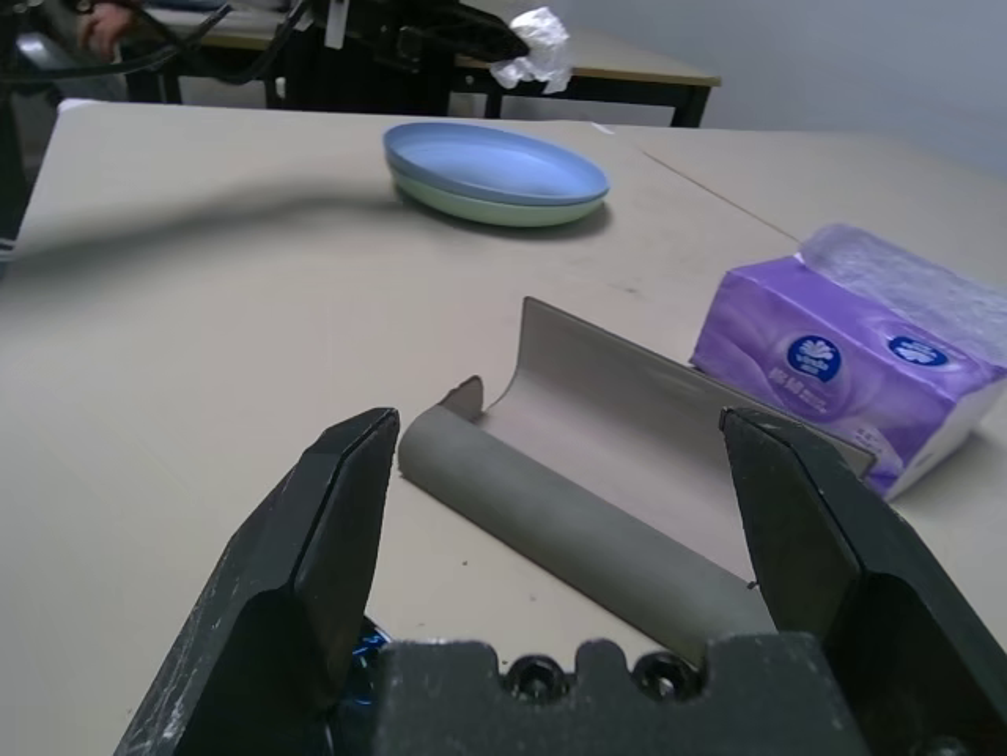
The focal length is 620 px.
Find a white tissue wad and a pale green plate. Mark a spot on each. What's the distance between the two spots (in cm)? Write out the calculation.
White tissue wad: at (546, 63), depth ≈ 41.9 cm
Pale green plate: at (526, 216), depth ≈ 45.7 cm
Difference across the image ≈ 9.5 cm
Depth difference = 45.7 - 41.9 = 3.8 cm
Distance = sqrt(difference across the image^2 + depth difference^2) = sqrt(9.5^2 + 3.8^2) = 10.2 cm
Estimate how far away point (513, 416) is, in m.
0.29
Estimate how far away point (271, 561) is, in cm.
8.0
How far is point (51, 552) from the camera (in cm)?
19.6
